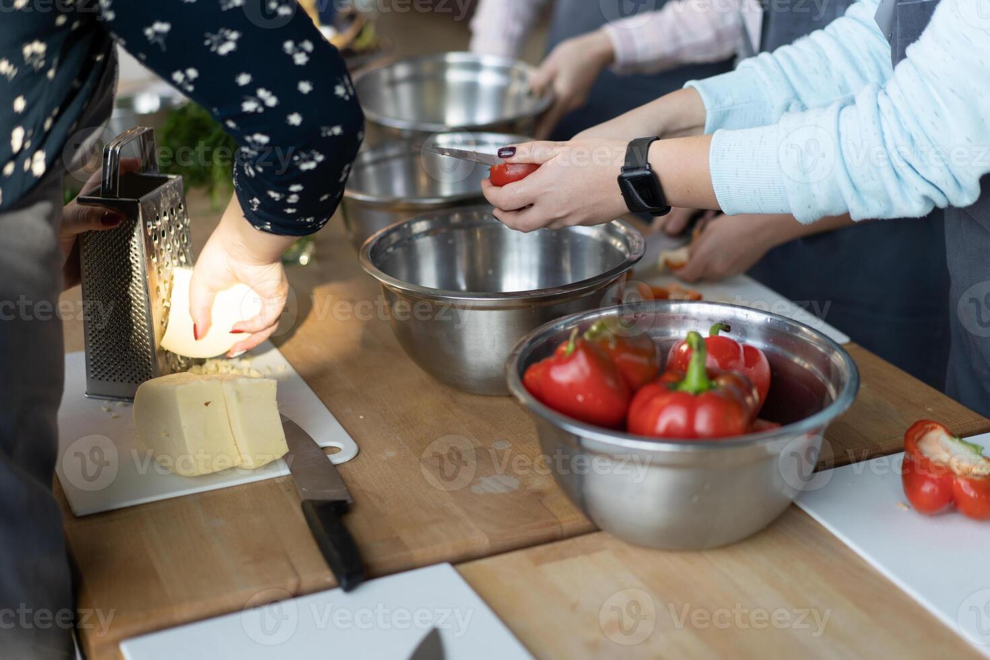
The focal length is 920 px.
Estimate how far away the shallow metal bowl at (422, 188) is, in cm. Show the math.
Endpoints: (340, 209), (526, 137)
Physical span ≈ 36.2 cm
Span in the image = √((526 - 340)² + (209 - 137)²) = 199 px
Depth = focal length × physical span / span in the image = 920 × 36.2 / 199 = 167.4 cm
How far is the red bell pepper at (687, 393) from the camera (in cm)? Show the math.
Endpoints: (629, 407), (759, 407)
Physical span ≈ 11.1 cm
Span in the image = 759 - 629 = 130 px
Depth = focal length × physical span / span in the image = 920 × 11.1 / 130 = 78.6 cm
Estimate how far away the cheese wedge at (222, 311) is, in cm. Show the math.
Endpoints: (170, 294), (260, 310)
Physical span ≈ 11.2 cm
Span in the image = √((260 - 170)² + (310 - 294)²) = 91 px
Depth = focal length × physical span / span in the image = 920 × 11.2 / 91 = 113.2 cm
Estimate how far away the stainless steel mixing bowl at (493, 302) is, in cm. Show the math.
Endpoints: (359, 256), (643, 256)
Physical span ≈ 38.0 cm
Span in the image = 643 - 359 = 284 px
Depth = focal length × physical span / span in the image = 920 × 38.0 / 284 = 123.1 cm
